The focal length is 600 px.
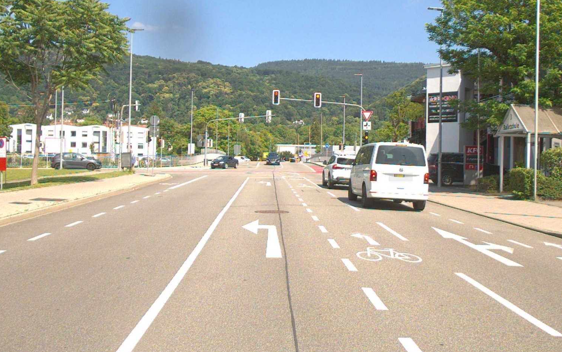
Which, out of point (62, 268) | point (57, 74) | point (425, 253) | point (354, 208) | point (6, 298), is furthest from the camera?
point (57, 74)

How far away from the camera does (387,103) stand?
52287 millimetres

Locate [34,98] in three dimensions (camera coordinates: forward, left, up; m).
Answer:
(25.01, 10.21, 3.04)

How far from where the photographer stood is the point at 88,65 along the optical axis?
2484 cm

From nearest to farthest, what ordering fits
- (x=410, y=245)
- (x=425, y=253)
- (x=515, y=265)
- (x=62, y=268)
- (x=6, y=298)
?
(x=6, y=298) → (x=62, y=268) → (x=515, y=265) → (x=425, y=253) → (x=410, y=245)

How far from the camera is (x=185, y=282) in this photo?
288 inches

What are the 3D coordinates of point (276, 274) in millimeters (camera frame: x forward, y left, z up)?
(7654, 57, -1181)

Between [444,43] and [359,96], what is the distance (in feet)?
57.3

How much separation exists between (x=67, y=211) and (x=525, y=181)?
52.0 ft

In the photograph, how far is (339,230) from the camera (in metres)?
12.2

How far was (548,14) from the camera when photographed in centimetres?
2597

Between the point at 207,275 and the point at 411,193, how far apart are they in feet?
36.8

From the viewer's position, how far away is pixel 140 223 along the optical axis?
12.8 m

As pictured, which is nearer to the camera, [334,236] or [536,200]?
[334,236]

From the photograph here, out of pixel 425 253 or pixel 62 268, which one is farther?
pixel 425 253

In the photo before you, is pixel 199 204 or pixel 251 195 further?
pixel 251 195

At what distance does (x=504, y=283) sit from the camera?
758 centimetres

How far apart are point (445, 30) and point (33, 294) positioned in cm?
2283

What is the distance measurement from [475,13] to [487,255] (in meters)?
17.8

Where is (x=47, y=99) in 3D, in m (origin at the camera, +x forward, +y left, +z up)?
(24.90, 9.62, 3.00)

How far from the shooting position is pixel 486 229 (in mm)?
13556

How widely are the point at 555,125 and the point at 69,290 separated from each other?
21.3 metres

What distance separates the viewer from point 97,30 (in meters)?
24.1
